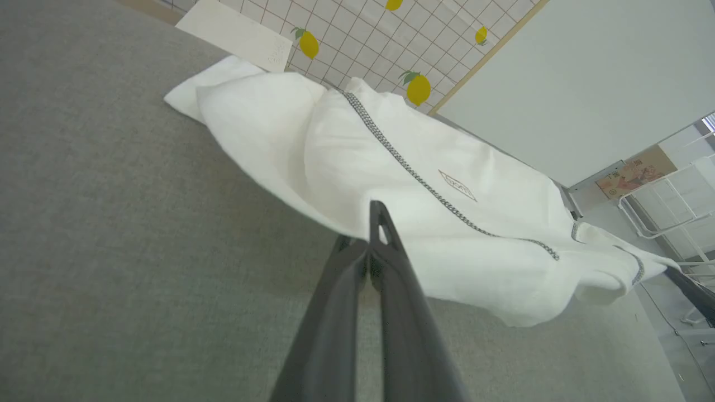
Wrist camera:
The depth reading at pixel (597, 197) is 231.7 cm.
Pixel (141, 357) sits 11.8 cm from the camera.
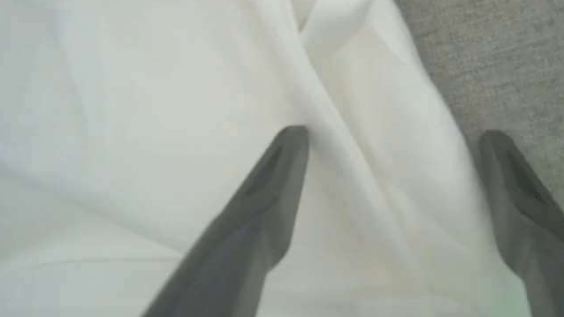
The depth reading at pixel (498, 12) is 9.6 cm.
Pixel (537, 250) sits 7.0 cm from the camera.
